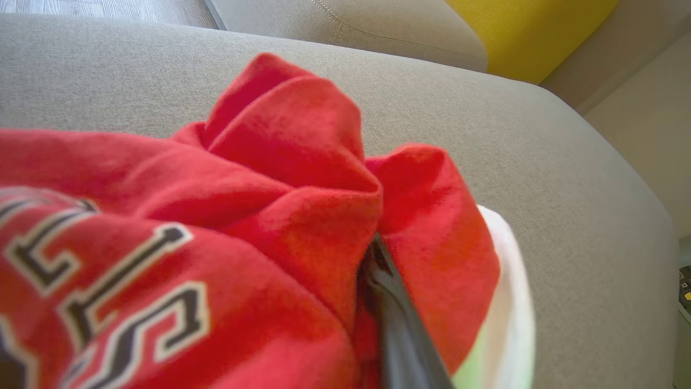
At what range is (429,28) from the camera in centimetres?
53.0

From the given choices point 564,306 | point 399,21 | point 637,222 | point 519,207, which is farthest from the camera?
point 399,21

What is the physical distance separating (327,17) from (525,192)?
404mm

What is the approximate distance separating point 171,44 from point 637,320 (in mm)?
450

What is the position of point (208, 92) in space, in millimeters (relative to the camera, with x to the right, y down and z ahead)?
(-98, -73, 191)

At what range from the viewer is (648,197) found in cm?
40.8

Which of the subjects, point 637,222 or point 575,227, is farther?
point 637,222

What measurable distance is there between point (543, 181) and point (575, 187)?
62mm

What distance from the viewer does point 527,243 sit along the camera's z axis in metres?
0.21

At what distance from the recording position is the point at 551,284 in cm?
19.8

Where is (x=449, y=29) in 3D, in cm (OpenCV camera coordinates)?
(22.9, -36.1, 58.0)

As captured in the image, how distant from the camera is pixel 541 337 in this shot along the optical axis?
165 mm

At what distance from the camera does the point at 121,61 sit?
0.18 metres

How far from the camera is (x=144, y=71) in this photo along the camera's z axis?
0.18m

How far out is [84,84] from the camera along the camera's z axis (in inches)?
6.42

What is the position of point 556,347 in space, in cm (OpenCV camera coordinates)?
(13.4, 9.7, 16.5)

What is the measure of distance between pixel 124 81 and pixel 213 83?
5.5 cm

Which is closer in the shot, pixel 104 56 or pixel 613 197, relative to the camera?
pixel 104 56

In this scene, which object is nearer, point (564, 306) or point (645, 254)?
point (564, 306)

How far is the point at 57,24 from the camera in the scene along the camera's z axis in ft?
0.60

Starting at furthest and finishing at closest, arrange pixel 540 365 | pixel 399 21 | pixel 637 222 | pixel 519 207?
1. pixel 399 21
2. pixel 637 222
3. pixel 519 207
4. pixel 540 365

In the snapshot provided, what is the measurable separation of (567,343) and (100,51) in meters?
0.38

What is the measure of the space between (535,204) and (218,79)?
30.3cm
